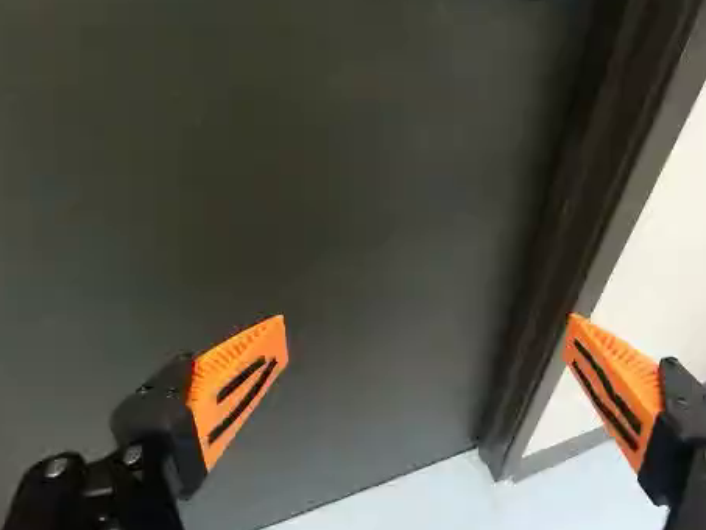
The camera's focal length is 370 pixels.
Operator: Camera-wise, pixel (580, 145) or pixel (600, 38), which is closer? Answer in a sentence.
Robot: It looks like pixel (600, 38) is nearer.
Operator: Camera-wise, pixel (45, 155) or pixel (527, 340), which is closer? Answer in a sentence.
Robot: It looks like pixel (45, 155) is nearer.
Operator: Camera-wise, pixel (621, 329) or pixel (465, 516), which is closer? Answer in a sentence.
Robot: It looks like pixel (621, 329) is nearer.
